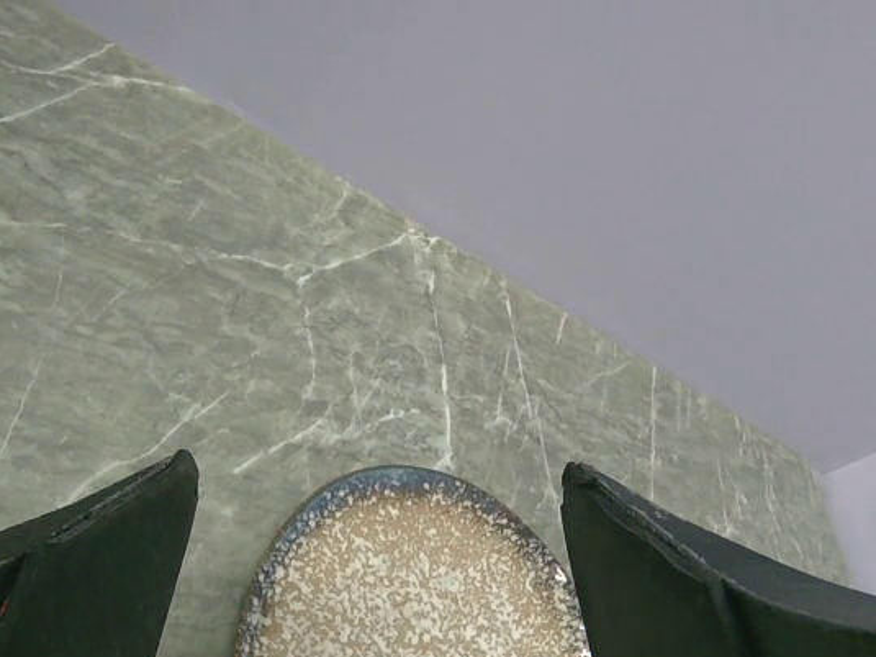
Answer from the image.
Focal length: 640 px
In the direction the gripper is pointing, how far off is the round speckled plate at [410, 613] in inches? 2.8
Lateral shift needed to align the end effector with the round speckled plate at [410, 613] in inches? Positive means right. +0.4
